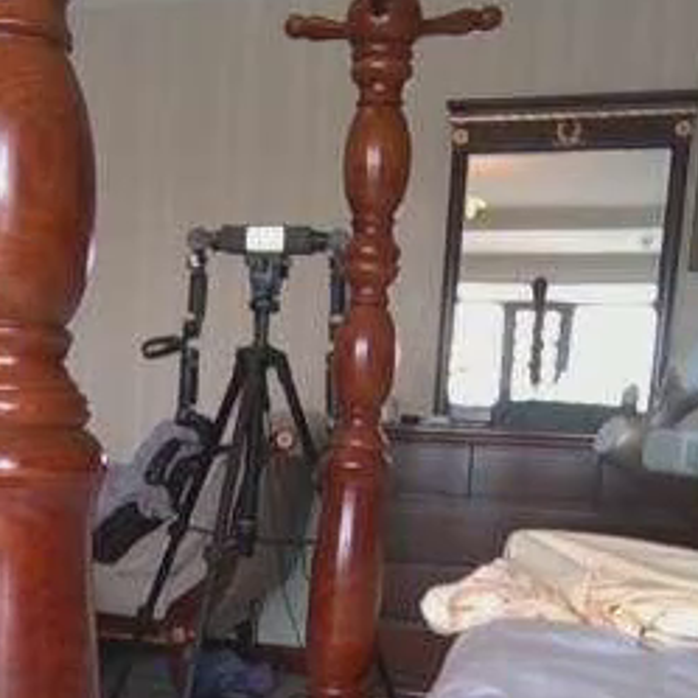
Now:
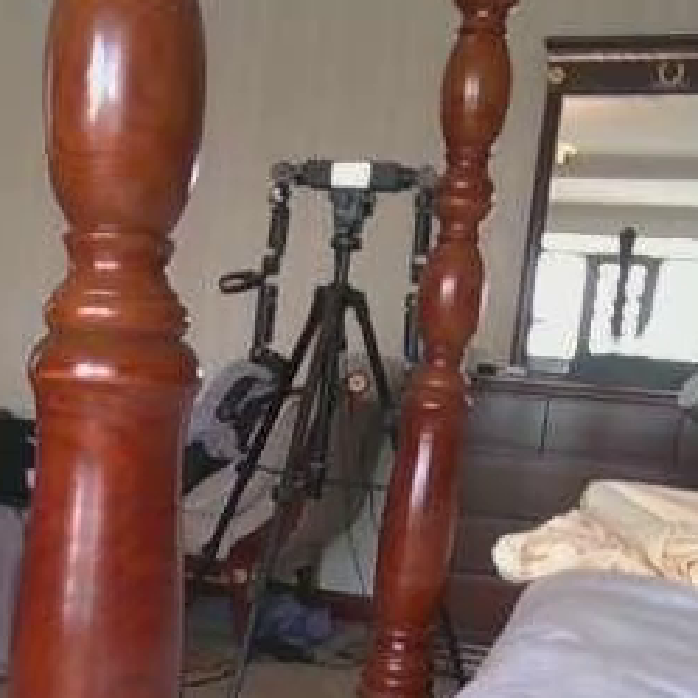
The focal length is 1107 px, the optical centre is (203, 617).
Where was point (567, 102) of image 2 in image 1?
[473, 160]
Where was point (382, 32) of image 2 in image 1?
[291, 99]
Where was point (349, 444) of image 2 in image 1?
[278, 500]
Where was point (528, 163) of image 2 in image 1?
[437, 221]
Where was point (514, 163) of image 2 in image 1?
[419, 226]
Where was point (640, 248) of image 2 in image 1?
[553, 295]
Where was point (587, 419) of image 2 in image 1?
[510, 465]
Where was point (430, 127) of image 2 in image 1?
[338, 193]
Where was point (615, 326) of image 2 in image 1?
[534, 372]
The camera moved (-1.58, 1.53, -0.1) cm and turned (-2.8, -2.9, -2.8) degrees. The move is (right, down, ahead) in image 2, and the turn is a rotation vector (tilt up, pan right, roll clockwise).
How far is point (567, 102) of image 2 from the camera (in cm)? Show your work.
Match in image 1: (473, 160)
Lens distortion: small
Corrected for the turn = (473, 160) rotated by (2.8, 2.9, 2.8) degrees = (564, 104)
Disparity in x = 564 - 567 = -3 px, too small to triangulate
Depth ~ 334.3 cm
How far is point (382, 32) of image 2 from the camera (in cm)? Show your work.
Match in image 1: (291, 99)
Lens distortion: small
Corrected for the turn = (291, 99) rotated by (2.8, 2.9, 2.8) degrees = (378, 35)
Disparity in x = 378 - 382 = -4 px, too small to triangulate
Depth ~ 355.8 cm
